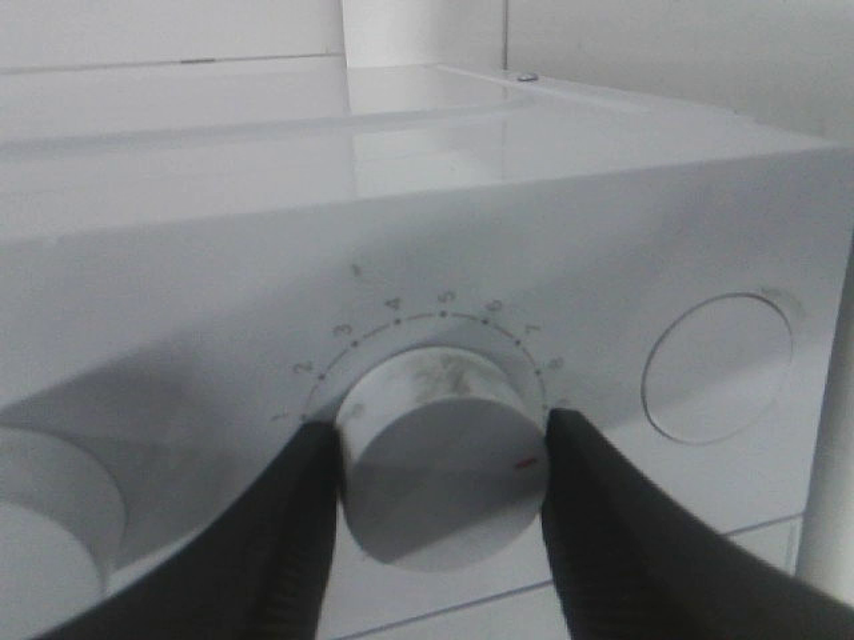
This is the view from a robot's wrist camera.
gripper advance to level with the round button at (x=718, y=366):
2 cm
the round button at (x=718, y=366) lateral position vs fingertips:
right: 6 cm
